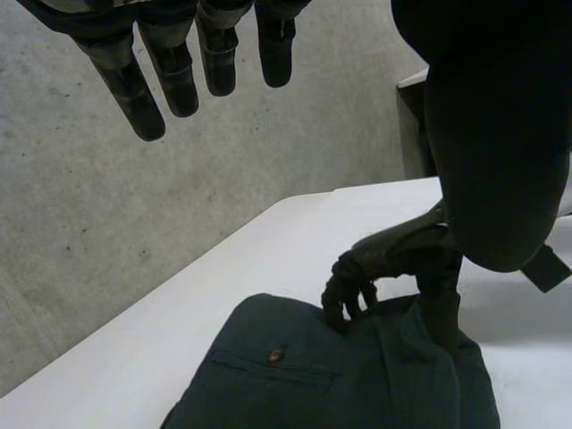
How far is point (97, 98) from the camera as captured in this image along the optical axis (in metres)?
0.648

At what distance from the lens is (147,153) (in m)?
0.716

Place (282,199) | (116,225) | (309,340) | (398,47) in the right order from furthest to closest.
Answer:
(398,47)
(282,199)
(116,225)
(309,340)

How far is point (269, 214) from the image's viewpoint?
0.914 m

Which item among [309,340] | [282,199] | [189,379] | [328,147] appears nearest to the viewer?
[309,340]

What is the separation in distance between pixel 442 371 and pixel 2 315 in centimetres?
61.6

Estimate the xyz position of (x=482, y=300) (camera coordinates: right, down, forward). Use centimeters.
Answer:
(20.2, 8.6, 36.0)

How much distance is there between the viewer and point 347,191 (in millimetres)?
849

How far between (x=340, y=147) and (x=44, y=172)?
0.922m

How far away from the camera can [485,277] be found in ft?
1.281

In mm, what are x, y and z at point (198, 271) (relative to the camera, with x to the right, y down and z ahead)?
(-179, 110, 714)

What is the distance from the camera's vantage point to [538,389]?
260 mm

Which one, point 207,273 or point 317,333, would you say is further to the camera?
point 207,273

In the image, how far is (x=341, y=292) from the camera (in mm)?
335

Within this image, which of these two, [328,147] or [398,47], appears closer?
[328,147]

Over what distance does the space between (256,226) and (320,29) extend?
0.771m

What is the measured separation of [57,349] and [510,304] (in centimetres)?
66.4

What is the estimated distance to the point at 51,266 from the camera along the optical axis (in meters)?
0.581

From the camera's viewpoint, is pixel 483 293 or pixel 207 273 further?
pixel 207 273

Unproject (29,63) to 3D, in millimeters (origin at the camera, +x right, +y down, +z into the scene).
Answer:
(-423, -254, 570)

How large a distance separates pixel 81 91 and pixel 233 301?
0.467m

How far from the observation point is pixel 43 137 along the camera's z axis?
0.580 meters

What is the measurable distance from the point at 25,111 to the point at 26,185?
0.396 feet
